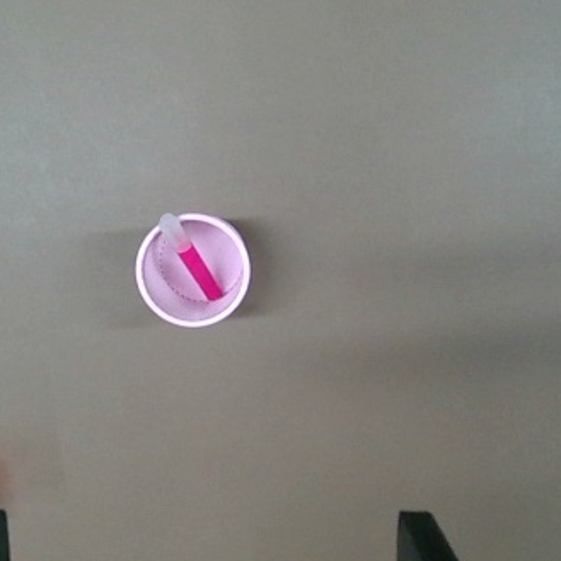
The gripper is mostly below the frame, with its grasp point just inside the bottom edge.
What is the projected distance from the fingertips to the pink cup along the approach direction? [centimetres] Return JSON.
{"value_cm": 43.8}
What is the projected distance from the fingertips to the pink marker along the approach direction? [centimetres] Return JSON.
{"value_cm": 36.8}
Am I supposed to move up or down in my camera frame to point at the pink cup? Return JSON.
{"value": "up"}
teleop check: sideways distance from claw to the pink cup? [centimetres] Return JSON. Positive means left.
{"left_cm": 5.9}
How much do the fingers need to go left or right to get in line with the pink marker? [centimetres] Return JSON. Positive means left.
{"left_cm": 4.4}
